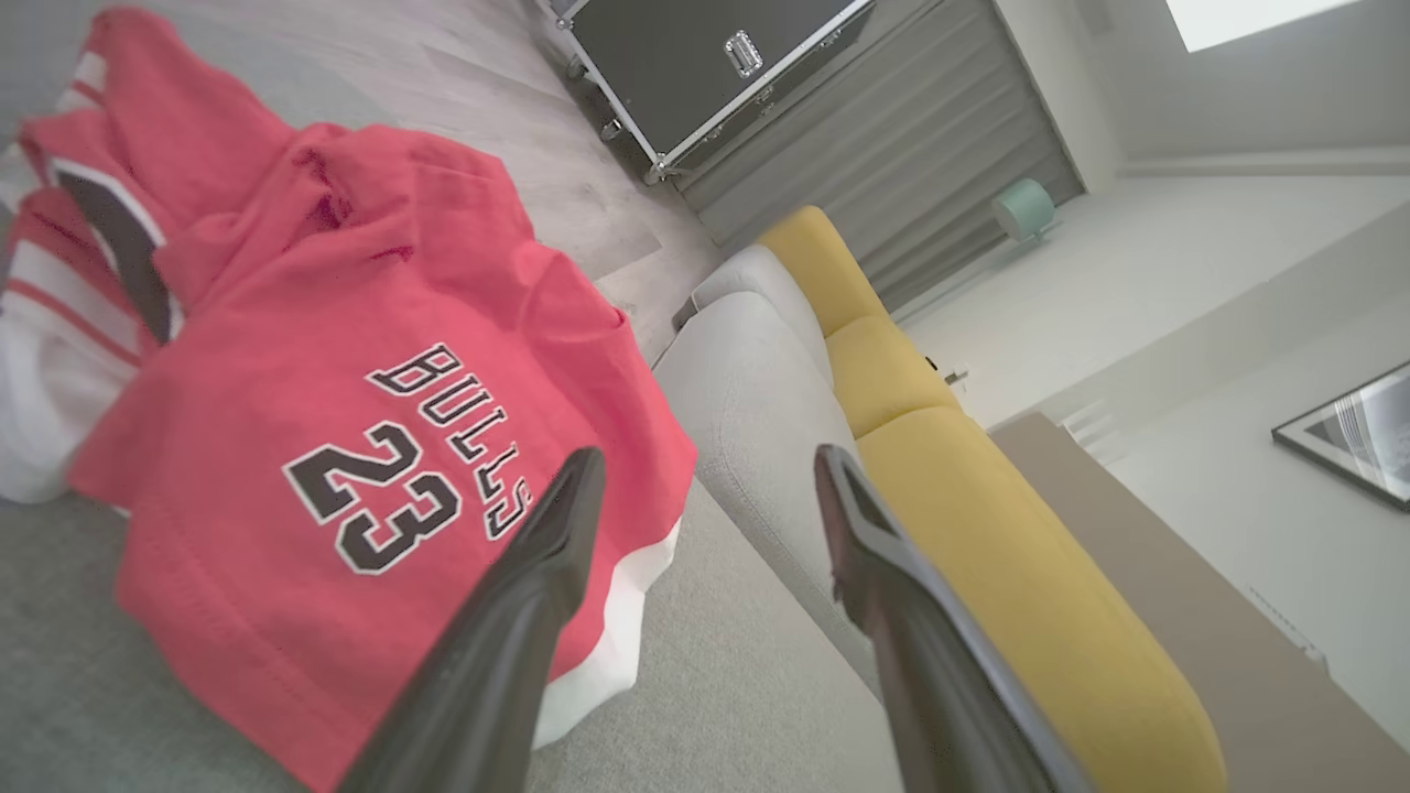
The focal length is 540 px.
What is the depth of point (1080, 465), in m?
1.512
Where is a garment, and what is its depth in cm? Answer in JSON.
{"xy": [331, 417], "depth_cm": 13.8}
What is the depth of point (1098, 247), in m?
2.508
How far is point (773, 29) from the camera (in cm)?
211.6
